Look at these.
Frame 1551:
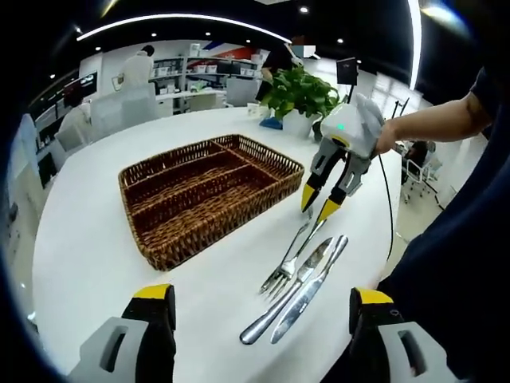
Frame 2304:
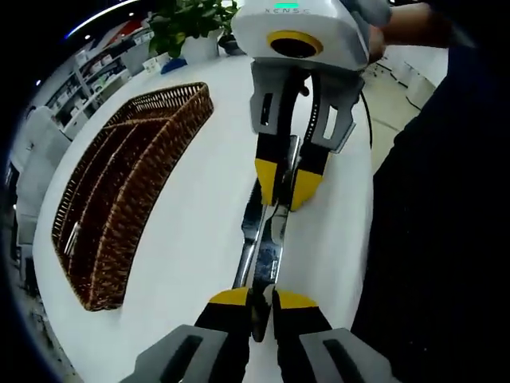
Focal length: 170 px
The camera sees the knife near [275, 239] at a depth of 0.153 m.
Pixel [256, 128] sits 0.130 m from the camera.
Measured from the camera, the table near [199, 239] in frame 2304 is 0.155 m away.
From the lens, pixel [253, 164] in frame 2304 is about 0.190 m away.
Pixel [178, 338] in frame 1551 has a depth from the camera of 0.130 m.
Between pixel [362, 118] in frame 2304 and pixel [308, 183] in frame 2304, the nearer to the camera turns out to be pixel [308, 183] in frame 2304.
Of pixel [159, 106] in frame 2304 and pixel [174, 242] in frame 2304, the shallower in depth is pixel [174, 242] in frame 2304.
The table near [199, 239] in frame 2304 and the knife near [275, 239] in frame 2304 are 0.074 m apart.
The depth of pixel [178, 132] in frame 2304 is 0.184 m.
